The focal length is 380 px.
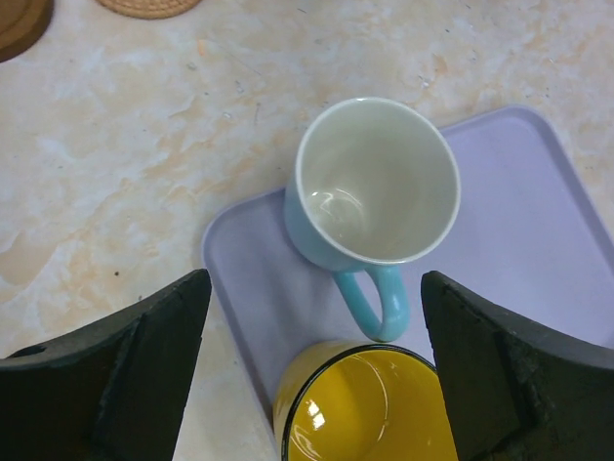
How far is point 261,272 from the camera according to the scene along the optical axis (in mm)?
261

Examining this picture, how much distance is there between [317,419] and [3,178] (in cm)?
25.5

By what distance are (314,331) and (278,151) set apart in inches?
5.22

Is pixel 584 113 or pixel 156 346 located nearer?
pixel 156 346

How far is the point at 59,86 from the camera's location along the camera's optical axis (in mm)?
267

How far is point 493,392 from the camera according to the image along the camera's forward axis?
0.088 meters

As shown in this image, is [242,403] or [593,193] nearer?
[242,403]

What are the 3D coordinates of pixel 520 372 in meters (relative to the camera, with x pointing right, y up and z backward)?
(0.044, -0.029, -0.076)

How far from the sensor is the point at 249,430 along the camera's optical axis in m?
0.241

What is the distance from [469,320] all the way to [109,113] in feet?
0.886

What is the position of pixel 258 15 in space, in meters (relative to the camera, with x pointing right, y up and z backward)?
(-0.039, 0.174, -0.307)

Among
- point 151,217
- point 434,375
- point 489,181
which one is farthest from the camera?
point 489,181

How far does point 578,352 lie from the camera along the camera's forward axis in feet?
0.232

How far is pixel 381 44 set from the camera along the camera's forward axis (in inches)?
12.66

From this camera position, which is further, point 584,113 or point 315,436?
point 584,113

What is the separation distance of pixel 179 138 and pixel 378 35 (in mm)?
189

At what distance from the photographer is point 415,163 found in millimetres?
207

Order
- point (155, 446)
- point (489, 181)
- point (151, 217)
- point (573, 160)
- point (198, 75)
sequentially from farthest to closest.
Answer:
point (573, 160), point (489, 181), point (198, 75), point (151, 217), point (155, 446)

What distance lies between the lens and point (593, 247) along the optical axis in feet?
1.022

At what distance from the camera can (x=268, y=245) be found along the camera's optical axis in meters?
0.266

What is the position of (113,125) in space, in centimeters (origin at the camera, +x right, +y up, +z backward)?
(-13.6, 7.4, -26.8)

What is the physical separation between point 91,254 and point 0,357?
0.076 metres

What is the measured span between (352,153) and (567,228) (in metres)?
0.210
